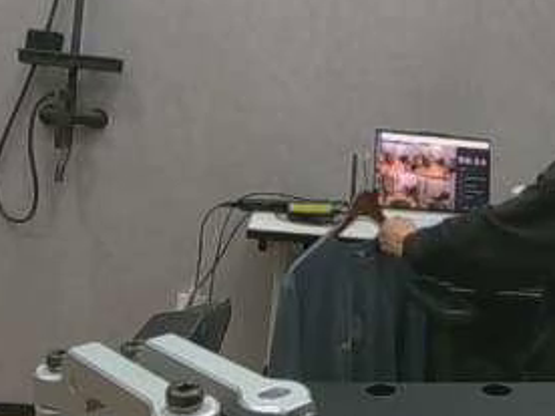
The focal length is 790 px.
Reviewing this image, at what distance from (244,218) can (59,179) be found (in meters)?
0.542

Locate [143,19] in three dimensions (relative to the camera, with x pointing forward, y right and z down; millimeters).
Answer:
(2375, -394, -567)

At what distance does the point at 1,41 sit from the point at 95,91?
30.7cm

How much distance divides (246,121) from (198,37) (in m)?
0.291

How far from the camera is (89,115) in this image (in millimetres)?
2375

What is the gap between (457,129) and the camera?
7.848 ft

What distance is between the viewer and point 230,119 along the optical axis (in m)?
2.409

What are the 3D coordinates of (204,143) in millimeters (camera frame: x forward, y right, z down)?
(2422, -215, -198)

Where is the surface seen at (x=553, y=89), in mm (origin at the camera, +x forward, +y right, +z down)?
(2365, 867, -370)

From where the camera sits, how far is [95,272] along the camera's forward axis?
2485 mm

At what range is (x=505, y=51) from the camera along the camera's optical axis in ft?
7.721

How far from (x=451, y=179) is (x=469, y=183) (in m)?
0.055

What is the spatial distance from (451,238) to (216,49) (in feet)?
3.991

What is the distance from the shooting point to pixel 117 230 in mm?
2465

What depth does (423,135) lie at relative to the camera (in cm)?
222.7

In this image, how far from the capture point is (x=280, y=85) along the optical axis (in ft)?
7.843

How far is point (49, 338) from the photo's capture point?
247.3 centimetres
